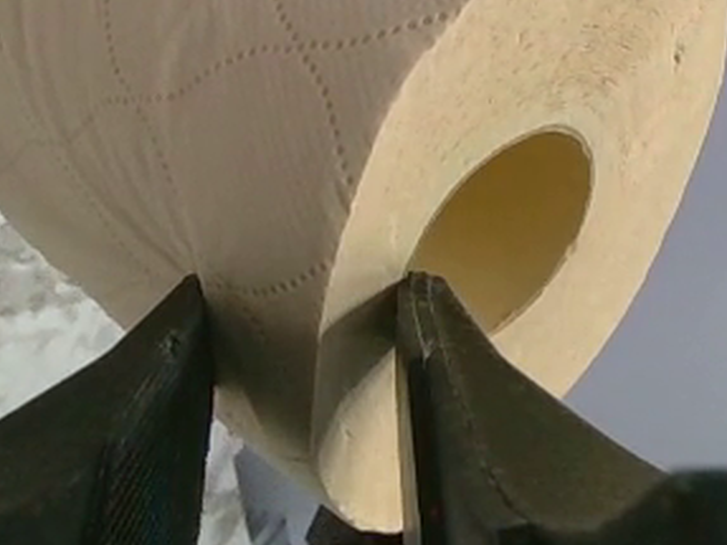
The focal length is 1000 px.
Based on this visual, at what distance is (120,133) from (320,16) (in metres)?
0.036

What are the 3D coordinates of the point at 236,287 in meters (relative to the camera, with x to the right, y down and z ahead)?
(-0.017, 0.002, 0.130)

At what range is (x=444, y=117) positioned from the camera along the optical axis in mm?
121

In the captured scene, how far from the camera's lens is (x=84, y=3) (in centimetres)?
13.9

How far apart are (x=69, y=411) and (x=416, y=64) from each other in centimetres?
5.3

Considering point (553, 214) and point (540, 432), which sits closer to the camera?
point (540, 432)

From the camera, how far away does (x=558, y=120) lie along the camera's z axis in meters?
0.144

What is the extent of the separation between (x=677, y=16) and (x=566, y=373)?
0.245ft

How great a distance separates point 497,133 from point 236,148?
0.035 m

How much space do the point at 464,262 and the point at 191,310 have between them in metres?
0.066

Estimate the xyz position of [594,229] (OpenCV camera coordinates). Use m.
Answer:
(0.041, -0.008, 0.177)

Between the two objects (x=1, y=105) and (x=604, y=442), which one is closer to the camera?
(x=604, y=442)

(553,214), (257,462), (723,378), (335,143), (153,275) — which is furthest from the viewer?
(257,462)

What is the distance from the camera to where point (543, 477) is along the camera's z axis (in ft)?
0.248

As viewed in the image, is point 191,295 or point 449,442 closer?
point 449,442

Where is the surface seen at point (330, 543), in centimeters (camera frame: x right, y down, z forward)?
(-2.0, 16.3, 62.1)

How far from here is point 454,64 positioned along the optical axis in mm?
117

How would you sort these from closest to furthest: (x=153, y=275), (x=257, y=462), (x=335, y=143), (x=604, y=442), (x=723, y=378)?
(x=604, y=442), (x=335, y=143), (x=153, y=275), (x=723, y=378), (x=257, y=462)

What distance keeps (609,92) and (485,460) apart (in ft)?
0.292

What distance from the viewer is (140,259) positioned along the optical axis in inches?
5.72

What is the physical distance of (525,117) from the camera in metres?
0.137

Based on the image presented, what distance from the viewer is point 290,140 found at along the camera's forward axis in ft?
0.391

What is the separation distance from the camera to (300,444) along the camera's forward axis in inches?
5.48
